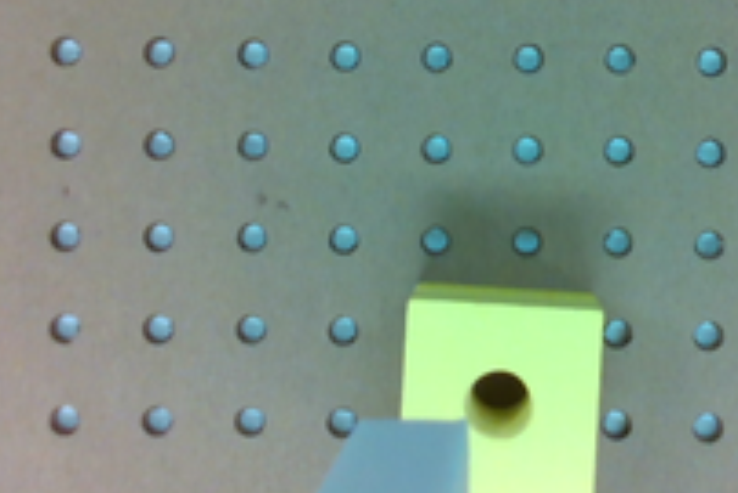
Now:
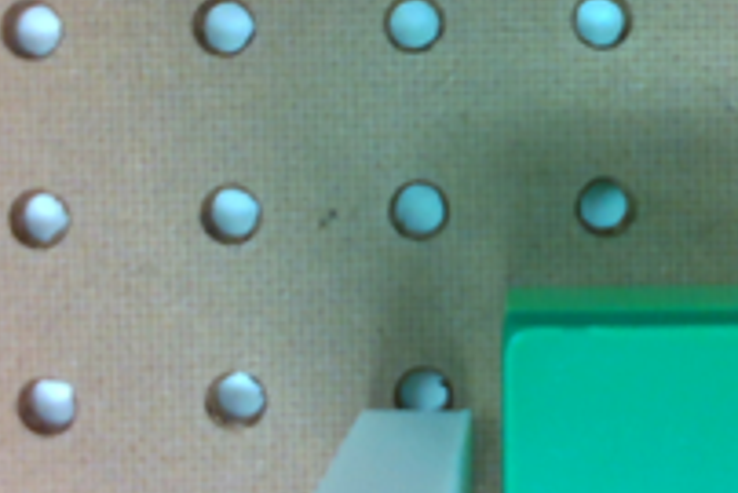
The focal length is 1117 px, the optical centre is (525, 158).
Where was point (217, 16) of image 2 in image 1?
out of view
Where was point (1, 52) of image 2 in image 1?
out of view
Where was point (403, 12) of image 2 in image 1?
out of view
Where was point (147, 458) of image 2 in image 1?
out of view
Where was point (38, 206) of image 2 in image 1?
out of view
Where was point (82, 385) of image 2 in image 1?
out of view
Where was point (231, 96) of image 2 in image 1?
out of view
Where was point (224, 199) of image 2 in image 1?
out of view
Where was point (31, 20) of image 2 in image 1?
out of view
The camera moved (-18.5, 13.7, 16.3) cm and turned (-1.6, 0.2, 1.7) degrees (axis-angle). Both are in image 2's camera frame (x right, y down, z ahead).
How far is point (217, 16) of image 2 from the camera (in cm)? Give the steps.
In image 1: out of view, so can't triangulate
Estimated depth ≈ 15.1 cm
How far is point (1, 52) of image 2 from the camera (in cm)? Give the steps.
In image 1: out of view, so can't triangulate
Estimated depth ≈ 15.0 cm
